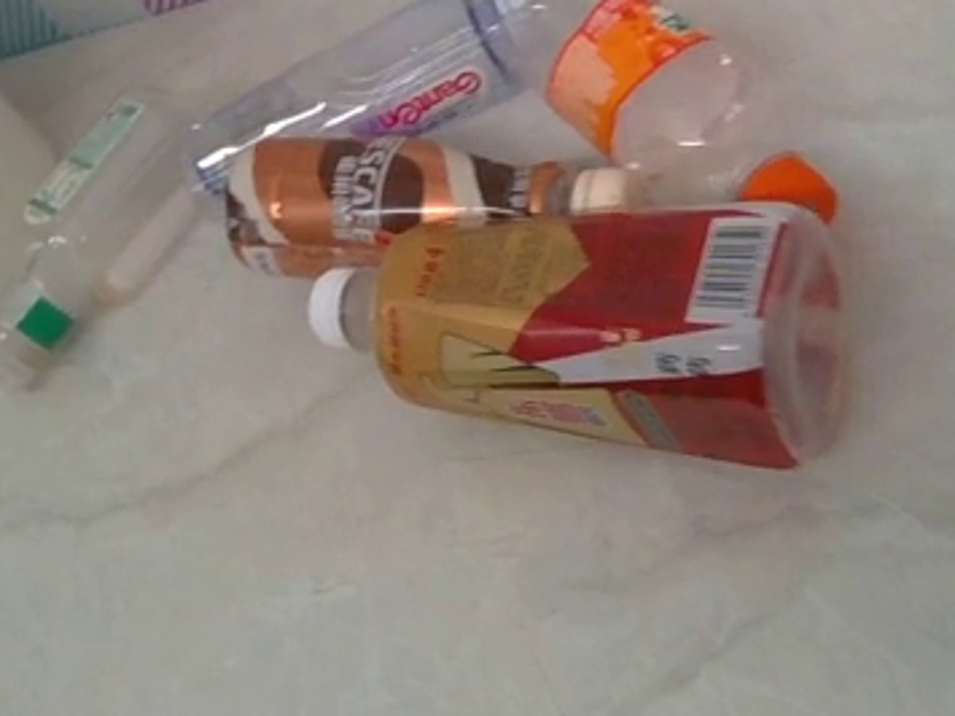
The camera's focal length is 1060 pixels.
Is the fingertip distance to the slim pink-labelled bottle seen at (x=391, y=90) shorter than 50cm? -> yes
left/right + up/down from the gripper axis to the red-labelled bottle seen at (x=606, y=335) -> 3.9cm to the right, 8.7cm down
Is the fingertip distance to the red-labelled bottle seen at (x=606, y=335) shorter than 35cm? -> yes
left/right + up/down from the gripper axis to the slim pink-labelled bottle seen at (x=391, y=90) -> 3.2cm to the left, 8.0cm down
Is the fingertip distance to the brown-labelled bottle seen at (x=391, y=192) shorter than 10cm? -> no
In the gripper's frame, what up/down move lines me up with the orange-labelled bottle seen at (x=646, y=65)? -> 4.4cm down
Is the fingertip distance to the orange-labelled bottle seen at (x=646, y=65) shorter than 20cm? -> no
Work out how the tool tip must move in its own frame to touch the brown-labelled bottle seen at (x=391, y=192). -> 2.8cm to the left, 9.3cm down, 28.9cm forward
